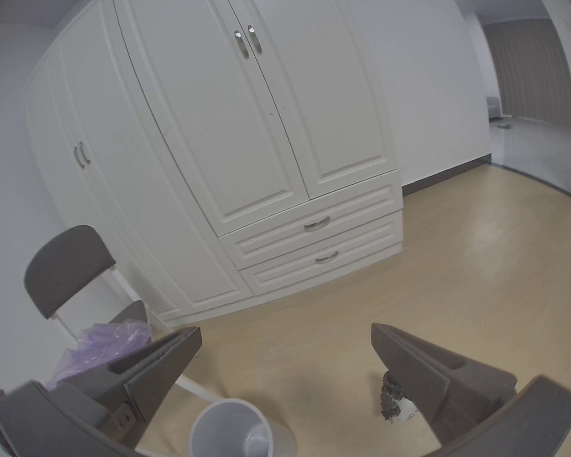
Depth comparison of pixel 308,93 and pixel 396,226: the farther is pixel 396,226.
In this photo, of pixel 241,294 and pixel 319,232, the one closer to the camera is pixel 319,232.
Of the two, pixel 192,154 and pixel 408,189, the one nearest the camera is pixel 192,154.
